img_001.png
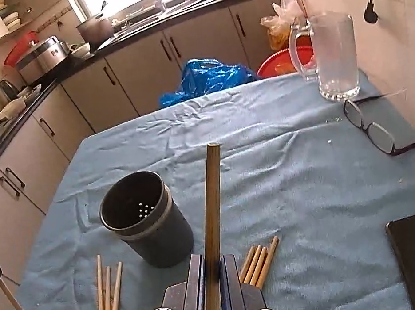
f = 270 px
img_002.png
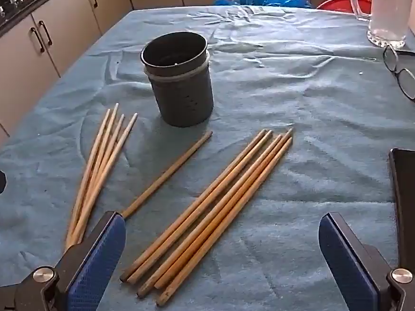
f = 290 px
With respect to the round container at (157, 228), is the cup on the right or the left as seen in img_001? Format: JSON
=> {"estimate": "right"}
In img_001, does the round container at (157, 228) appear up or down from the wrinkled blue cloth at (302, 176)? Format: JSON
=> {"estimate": "down"}
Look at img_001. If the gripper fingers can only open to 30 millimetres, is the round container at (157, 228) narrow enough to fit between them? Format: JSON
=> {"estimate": false}
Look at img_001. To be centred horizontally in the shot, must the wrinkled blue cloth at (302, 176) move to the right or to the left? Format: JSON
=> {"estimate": "left"}
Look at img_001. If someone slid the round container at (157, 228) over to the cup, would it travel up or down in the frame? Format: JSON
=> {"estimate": "up"}
